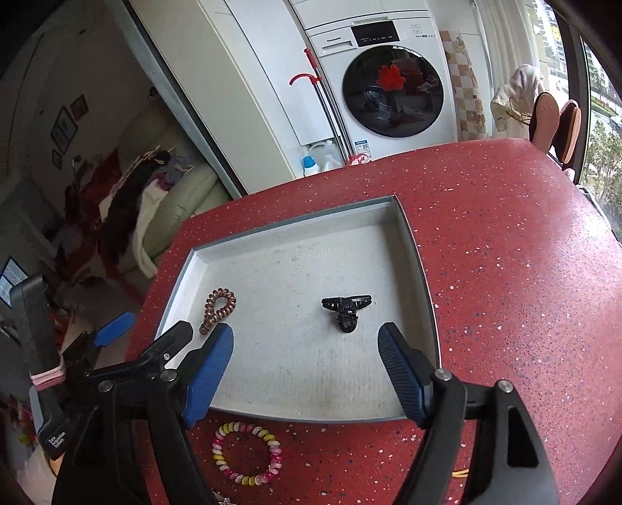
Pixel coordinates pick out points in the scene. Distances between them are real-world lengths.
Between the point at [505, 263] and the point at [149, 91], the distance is 234.7 centimetres.
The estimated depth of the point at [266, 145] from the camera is 91.3 centimetres.
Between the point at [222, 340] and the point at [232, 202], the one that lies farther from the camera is the point at [232, 202].
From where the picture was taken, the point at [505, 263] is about 17.2 centimetres away.
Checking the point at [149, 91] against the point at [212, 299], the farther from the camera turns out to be the point at [149, 91].
